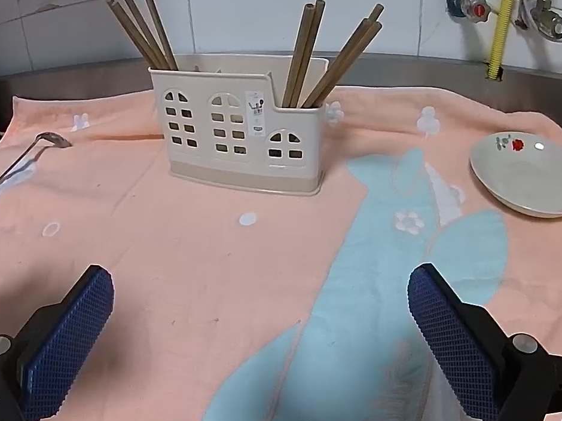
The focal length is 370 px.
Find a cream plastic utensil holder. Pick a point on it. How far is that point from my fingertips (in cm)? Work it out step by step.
Where the fingertips would meet: pixel (260, 266), depth ≈ 12.9 cm
Cream plastic utensil holder: pixel (227, 129), depth ≈ 39.7 cm
Forward = object depth − fingertip depth = 39.7 − 12.9 = 26.8 cm
Right of the fingertips ≈ -3.4 cm
Down from the fingertips ≈ -7.5 cm
Distance = √(forward² + right² + down²) = √(26.8² + (-3.4)² + (-7.5)²) = 28.0 cm
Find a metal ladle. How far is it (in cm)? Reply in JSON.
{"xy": [51, 138], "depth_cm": 51.5}
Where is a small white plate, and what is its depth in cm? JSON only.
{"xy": [529, 172], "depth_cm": 40.0}
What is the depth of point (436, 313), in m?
0.088
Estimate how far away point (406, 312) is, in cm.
27.2
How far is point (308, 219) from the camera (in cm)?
38.5
